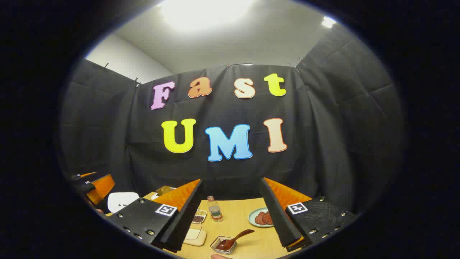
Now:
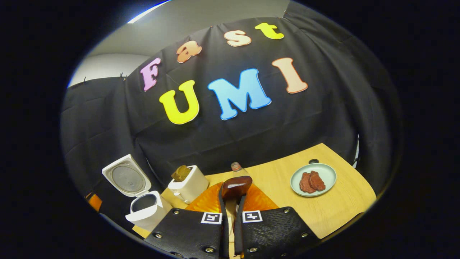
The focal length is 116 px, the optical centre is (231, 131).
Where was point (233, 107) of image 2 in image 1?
[220, 153]
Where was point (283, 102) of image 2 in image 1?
[262, 157]
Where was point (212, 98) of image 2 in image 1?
[205, 140]
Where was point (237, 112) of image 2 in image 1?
[222, 158]
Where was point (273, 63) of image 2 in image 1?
[264, 122]
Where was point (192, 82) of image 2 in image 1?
[193, 121]
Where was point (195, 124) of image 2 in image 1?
[185, 156]
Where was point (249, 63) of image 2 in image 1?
[245, 117]
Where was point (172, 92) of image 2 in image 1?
[175, 122]
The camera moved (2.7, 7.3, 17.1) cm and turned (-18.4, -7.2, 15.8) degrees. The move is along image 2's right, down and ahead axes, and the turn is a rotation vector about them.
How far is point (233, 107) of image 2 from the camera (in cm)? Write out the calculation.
Match in image 1: (220, 153)
Lens distortion: small
Corrected for the turn = (220, 153) rotated by (18.4, 7.2, -15.8) degrees = (236, 116)
Shift in y = 116 - 107 = 9 px, too small to triangulate
Depth by eye: about 70.1 cm
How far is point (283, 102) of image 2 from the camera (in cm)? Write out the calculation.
Match in image 1: (262, 157)
Lens distortion: too large to triangulate
Depth by eye: about 63.0 cm
